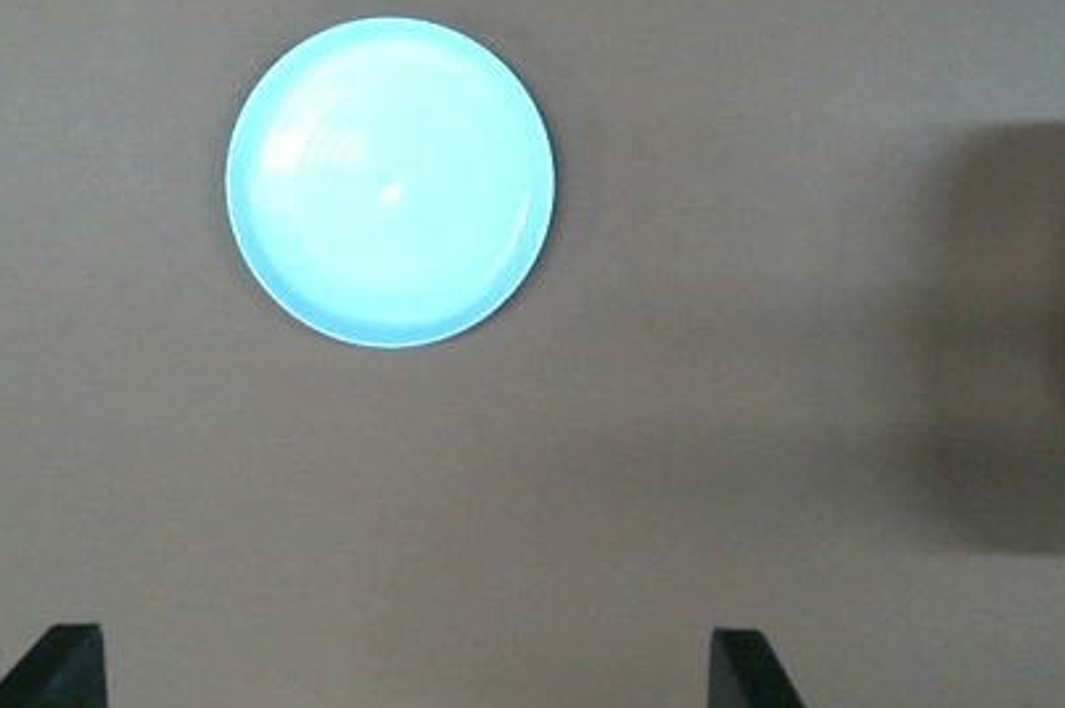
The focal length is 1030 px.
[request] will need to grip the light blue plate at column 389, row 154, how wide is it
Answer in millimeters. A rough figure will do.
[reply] ~185 mm
